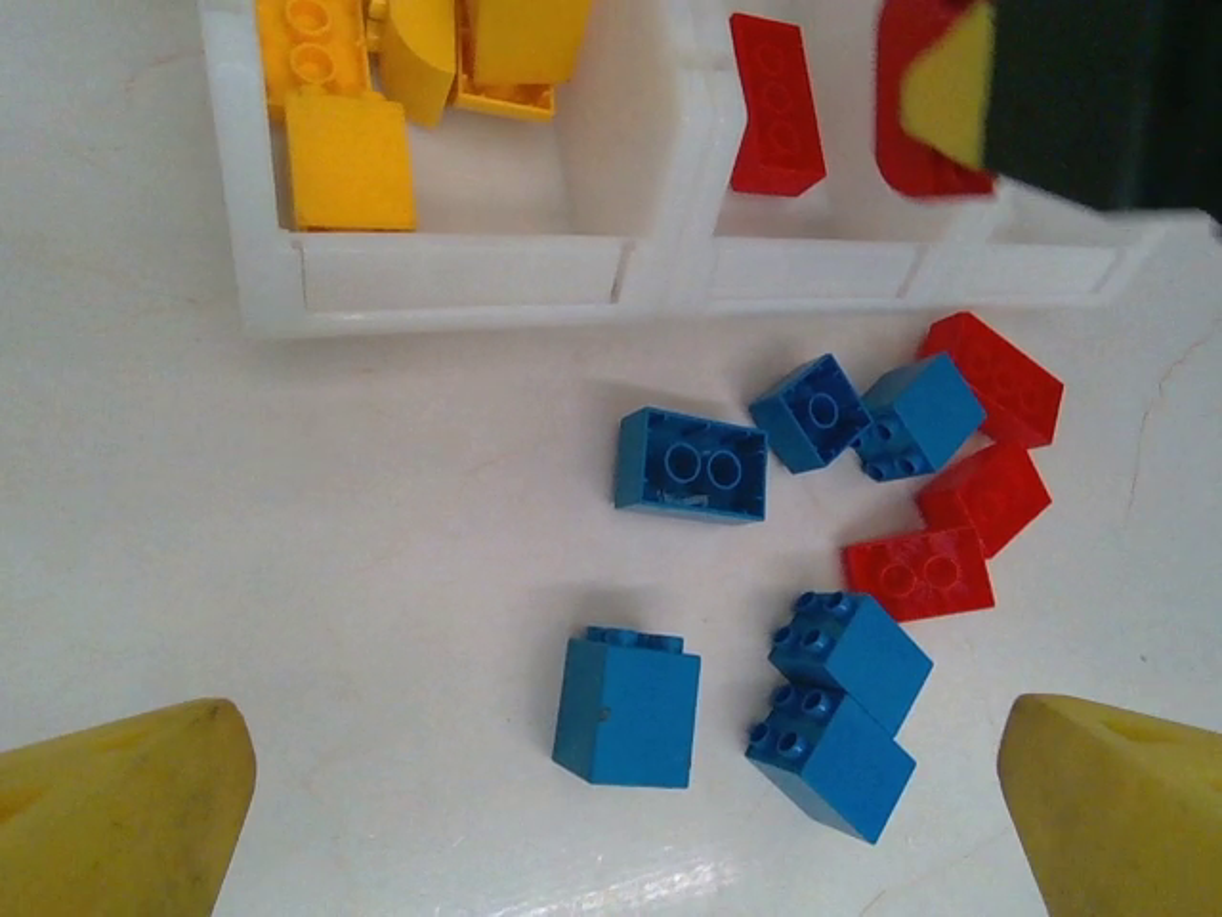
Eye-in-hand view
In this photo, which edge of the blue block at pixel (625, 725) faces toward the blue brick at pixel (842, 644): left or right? Right
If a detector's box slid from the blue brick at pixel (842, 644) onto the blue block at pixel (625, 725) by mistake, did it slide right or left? Left
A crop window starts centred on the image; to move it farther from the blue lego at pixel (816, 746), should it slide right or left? Left
